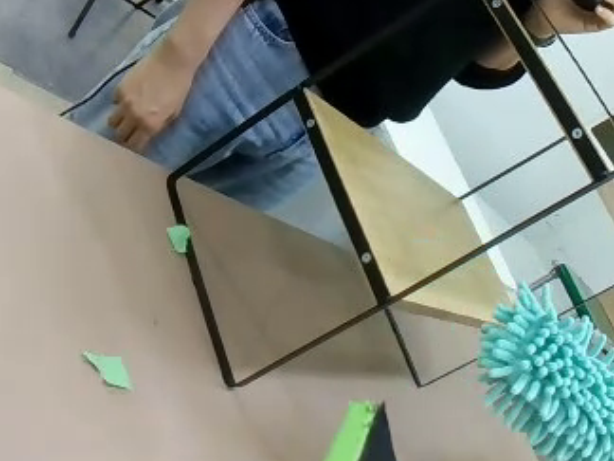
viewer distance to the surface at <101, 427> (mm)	502
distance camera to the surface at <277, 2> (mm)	822
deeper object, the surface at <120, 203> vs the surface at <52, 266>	surface at <120, 203>
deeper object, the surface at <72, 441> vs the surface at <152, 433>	surface at <152, 433>
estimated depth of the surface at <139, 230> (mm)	727
